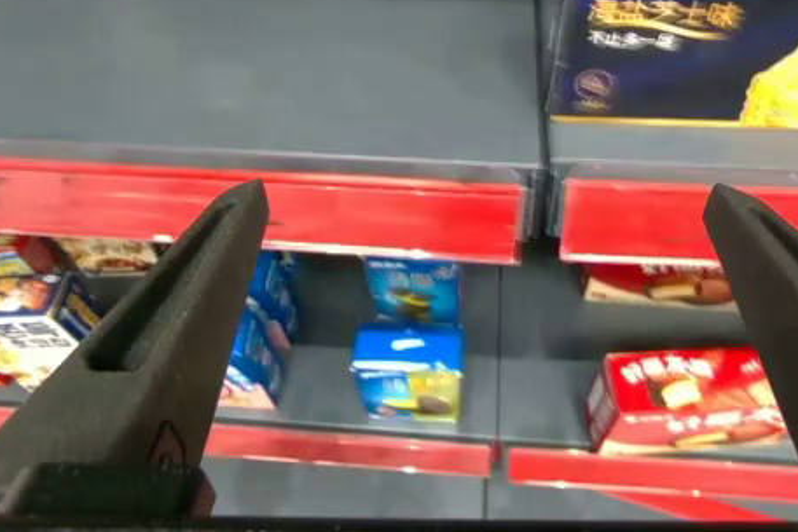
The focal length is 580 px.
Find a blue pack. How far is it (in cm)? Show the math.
Location: (407, 360)
Edges: (351, 369), (461, 374)
Apparent size = sqrt((461 - 351)^2 + (374 - 369)^2) = 110 px
True size: about 8.9 cm
Depth = focal length * true size / apparent size = 580 * 8.9 / 110 = 46.9 cm
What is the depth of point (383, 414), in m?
0.53
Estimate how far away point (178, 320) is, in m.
0.08
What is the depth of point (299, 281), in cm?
61.9
